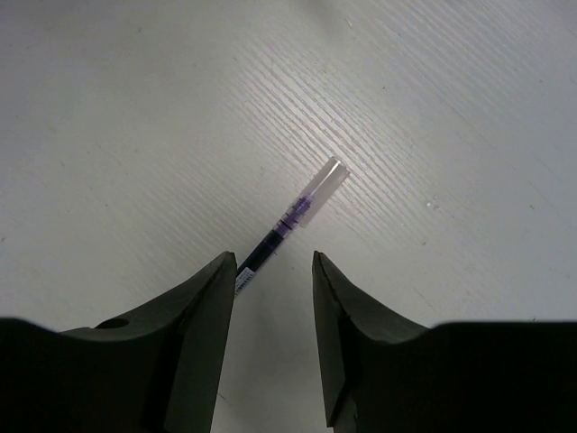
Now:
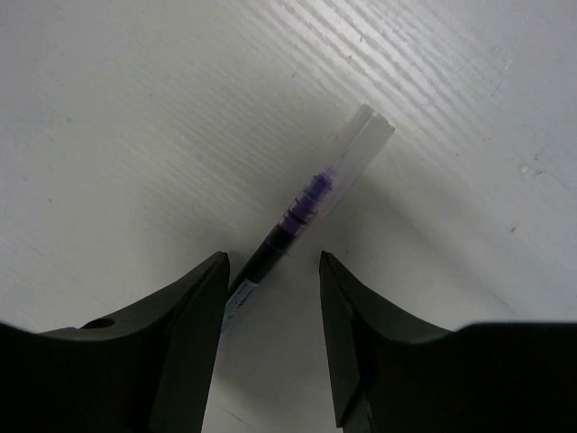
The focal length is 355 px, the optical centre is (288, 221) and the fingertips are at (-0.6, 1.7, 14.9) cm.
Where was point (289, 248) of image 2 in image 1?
[278, 247]
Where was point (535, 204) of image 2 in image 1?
[436, 227]
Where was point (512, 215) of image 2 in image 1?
[423, 233]
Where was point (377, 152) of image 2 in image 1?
[339, 187]
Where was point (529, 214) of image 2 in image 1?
[433, 233]
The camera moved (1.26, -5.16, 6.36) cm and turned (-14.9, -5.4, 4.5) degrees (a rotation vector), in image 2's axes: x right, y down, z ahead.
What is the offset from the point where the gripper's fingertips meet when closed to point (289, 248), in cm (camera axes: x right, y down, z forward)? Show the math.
In image 1: (278, 247)
Lens distortion: small
Without the rotation = (278, 247) rotated by (14.9, 5.4, -4.5) degrees = (310, 153)
Disparity in y = 153 - 248 = -95 px
Pixels from centre = 153 - 221 = -68 px
Depth = (focal length * move down - pixels from centre * move ahead) / disparity = (355 * (-5.16) - (-68) * 6.36) / (-95) = (-1831.8 - (-432.48)) / (-95) = -1399.32 / (-95) = 14.7 cm
Right of the camera = (x - centre x) * depth / focal length = (289 - 288) * 14.7 / 355 = 0.0 cm
Down from the camera = (y - centre y) * depth / focal length = (248 - 221) * 14.7 / 355 = 1.1 cm
From the fingertips = (right, down, depth) - fingertips = (0.0, 1.1, 14.7) - (-0.6, 1.7, 14.9) = (0.6, -0.6, -0.2) cm
Would the fingertips close on that exact spot? yes
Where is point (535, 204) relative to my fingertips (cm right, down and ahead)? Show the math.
In image 1: (436, 227)
Lens distortion: small
Without the rotation = (436, 227) rotated by (14.9, 5.4, -4.5) degrees = (480, 117)
Disparity in y = 117 - 204 = -87 px
Pixels from centre = 117 - 221 = -104 px
Depth = (focal length * move down - pixels from centre * move ahead) / disparity = (355 * (-5.16) - (-104) * 6.36) / (-87) = (-1831.8 - (-661.44)) / (-87) = -1170.36 / (-87) = 13.5 cm
Right of the camera ~ 9.6 cm
Down from the camera ~ -0.7 cm
From the fingertips = (right, down, depth) - fingertips = (9.6, -0.7, 13.5) - (-0.6, 1.7, 14.9) = (10.2, -2.4, -1.4) cm
Would the fingertips close on that exact spot? no
